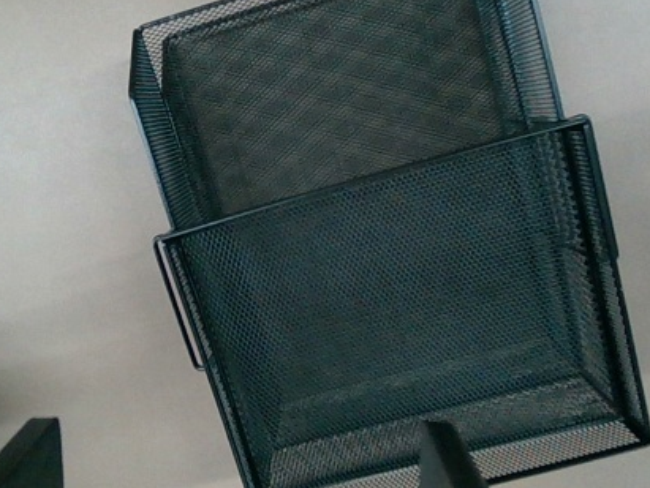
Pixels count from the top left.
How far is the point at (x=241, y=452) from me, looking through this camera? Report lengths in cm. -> 38.8 centimeters
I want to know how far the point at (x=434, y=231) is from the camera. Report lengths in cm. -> 50.4 centimeters
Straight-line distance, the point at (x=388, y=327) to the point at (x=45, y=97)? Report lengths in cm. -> 34.1 centimeters
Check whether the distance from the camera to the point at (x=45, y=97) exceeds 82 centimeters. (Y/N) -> N
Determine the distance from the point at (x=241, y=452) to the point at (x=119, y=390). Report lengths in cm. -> 19.2 centimeters
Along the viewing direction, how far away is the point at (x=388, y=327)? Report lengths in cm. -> 51.9 centimeters
